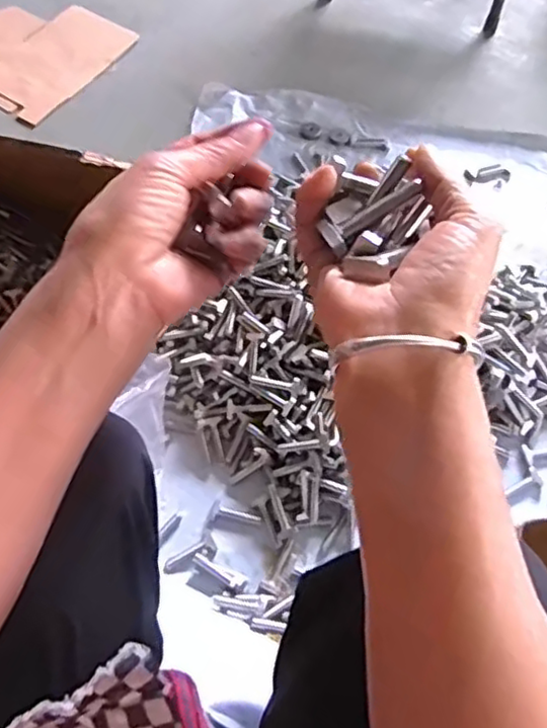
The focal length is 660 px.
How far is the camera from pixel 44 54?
1034 millimetres

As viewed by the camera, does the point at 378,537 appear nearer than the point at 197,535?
Yes

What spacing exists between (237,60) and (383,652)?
1.023m

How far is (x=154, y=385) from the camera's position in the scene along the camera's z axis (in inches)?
25.55

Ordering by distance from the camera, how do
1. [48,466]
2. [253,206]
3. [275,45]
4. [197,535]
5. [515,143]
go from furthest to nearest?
[275,45] > [515,143] > [197,535] > [253,206] > [48,466]

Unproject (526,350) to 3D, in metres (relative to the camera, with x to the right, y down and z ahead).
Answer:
(0.297, -0.020, 0.778)

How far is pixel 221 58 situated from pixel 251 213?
885 millimetres

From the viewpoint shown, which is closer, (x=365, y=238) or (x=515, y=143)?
(x=365, y=238)

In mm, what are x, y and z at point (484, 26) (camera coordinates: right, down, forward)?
(385, -611, 1100)

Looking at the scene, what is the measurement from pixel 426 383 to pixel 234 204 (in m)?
0.120

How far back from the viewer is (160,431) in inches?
29.67

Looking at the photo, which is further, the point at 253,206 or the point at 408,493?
the point at 253,206

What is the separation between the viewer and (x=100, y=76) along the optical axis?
1018 mm

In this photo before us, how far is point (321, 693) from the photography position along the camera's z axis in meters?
0.335

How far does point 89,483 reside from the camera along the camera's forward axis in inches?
11.78

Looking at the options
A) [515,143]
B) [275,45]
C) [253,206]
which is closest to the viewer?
[253,206]

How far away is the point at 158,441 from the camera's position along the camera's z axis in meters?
0.755

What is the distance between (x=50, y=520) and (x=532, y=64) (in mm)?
1129

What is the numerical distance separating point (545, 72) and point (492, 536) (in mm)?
1080

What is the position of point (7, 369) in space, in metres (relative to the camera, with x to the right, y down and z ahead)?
(-0.104, 0.000, 0.261)

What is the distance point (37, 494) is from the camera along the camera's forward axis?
0.268 meters

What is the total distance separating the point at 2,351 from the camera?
264 mm

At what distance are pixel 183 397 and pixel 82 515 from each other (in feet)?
1.544
